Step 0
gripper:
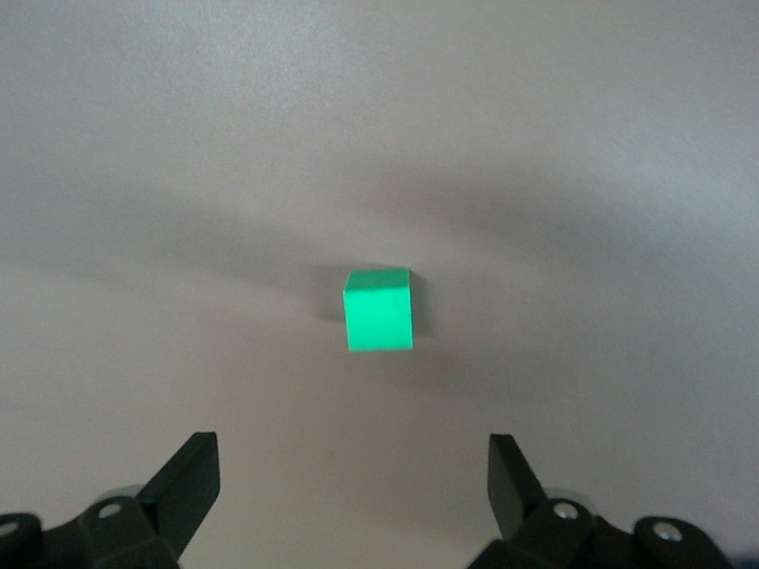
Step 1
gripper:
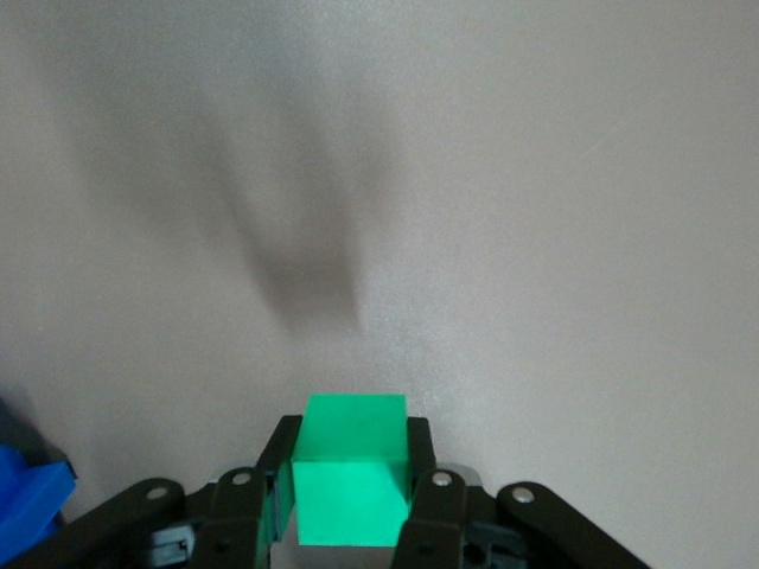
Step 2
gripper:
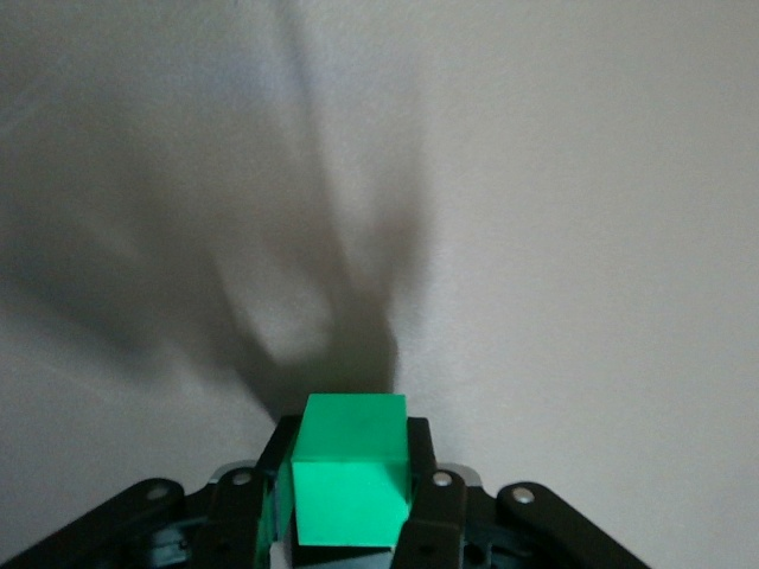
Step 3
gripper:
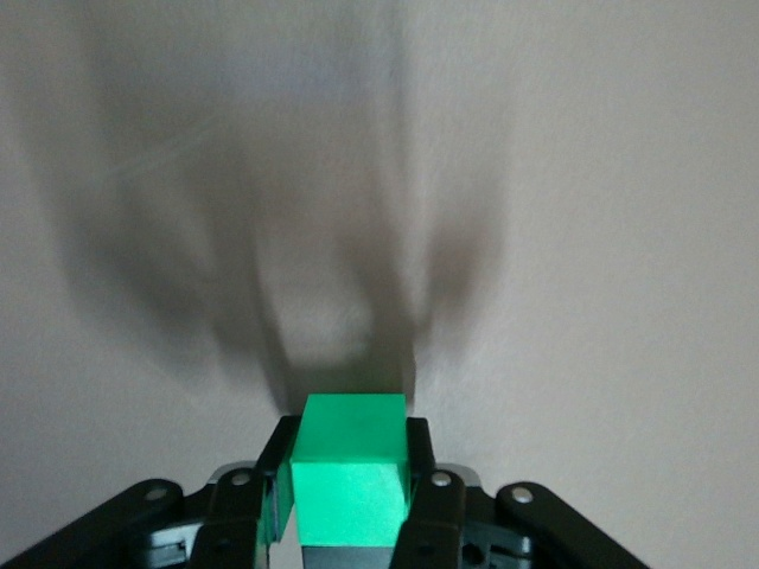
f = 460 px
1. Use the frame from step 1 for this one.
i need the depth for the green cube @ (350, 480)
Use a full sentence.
The green cube @ (350, 480) has a depth from the camera of 129mm.
